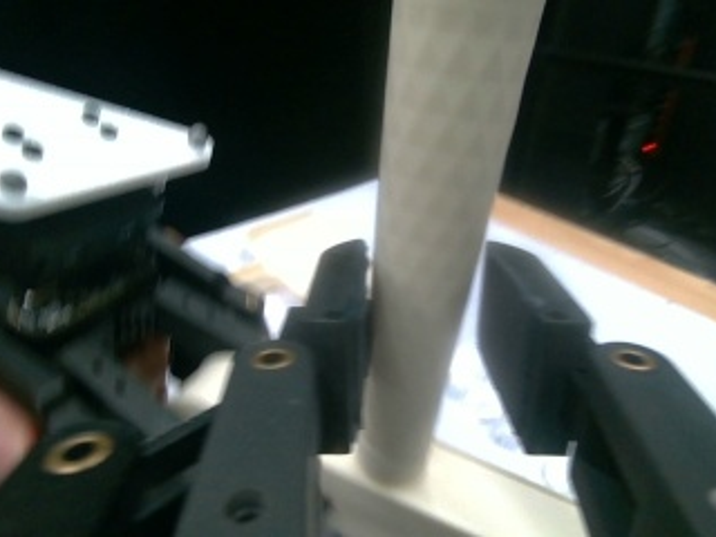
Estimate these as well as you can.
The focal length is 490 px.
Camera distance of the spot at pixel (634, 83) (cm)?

Close to 158.9cm.

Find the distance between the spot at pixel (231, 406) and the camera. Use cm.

About 6.4cm.

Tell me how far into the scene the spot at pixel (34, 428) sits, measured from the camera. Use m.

Roughly 0.131m.

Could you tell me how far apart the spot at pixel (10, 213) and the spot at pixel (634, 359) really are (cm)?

It's about 14.2cm.

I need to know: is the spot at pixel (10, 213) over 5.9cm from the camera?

Yes.

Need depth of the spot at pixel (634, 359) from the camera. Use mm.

Somewhere near 70mm.

